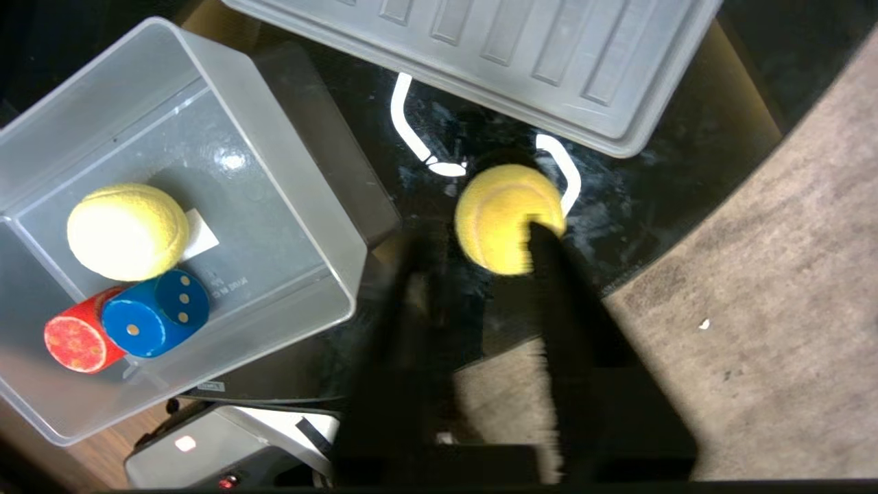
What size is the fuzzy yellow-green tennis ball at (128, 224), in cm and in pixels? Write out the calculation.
Real size ≈ 6.3 cm
Edge pixels: (128, 183), (128, 280)
Size in the image = 280 - 183 = 97 px
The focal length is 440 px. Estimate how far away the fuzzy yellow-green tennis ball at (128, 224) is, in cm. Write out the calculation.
Distance from the camera = focal length · real size / size in the image = 440 · 6.3 / 97 = 28.6 cm
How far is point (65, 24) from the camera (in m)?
0.278
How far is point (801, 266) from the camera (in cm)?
75.2
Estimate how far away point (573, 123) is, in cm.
27.7
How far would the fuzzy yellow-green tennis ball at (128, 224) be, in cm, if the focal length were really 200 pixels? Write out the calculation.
Distance from the camera = focal length · real size / size in the image = 200 · 6.3 / 97 = 13.0 cm
